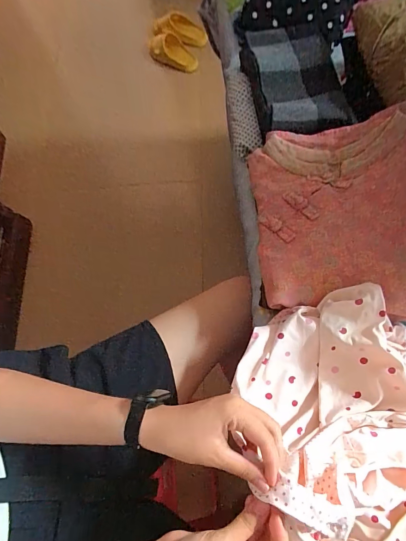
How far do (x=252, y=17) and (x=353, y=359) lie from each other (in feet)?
2.20

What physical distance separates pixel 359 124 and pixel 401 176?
0.414 ft

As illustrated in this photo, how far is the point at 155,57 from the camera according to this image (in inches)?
67.54

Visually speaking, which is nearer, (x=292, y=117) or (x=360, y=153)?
(x=360, y=153)

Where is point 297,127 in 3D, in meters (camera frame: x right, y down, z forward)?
(0.165, -0.207, 0.595)

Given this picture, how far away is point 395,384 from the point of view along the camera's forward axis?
1.120 feet

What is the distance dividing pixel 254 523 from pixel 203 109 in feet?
5.53

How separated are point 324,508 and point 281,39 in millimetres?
735

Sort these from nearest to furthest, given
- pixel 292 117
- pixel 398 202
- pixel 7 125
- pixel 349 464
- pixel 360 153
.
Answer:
pixel 349 464 < pixel 398 202 < pixel 360 153 < pixel 292 117 < pixel 7 125

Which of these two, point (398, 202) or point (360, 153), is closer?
point (398, 202)

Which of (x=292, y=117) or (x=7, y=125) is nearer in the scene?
(x=292, y=117)

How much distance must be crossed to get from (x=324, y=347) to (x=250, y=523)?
238 millimetres

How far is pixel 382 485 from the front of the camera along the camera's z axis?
305mm

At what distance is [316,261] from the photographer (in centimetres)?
46.0

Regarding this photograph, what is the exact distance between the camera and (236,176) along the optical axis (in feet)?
2.22

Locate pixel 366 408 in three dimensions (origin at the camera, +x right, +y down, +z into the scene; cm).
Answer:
(20.3, 17.0, 34.4)

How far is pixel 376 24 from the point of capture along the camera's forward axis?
0.61 metres

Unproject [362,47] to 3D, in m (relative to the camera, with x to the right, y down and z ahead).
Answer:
(0.283, -0.347, 0.642)

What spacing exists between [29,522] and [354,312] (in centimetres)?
42.6

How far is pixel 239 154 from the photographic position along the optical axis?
655mm

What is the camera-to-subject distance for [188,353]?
1.558 feet

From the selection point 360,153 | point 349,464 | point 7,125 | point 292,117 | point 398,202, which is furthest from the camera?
point 7,125

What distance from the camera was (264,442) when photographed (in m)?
0.24
